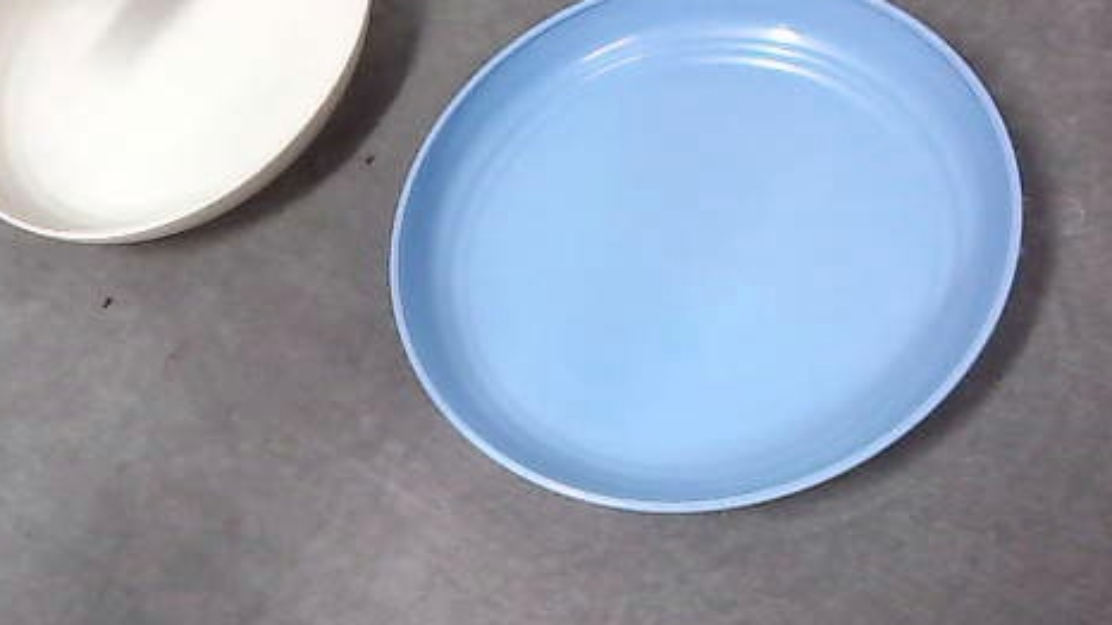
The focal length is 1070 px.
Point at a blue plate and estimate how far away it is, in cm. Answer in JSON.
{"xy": [705, 249], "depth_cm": 36.8}
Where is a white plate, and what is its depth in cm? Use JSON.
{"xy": [127, 94], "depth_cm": 47.0}
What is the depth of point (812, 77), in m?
0.376
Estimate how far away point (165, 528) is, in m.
0.396
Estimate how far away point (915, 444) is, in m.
0.331
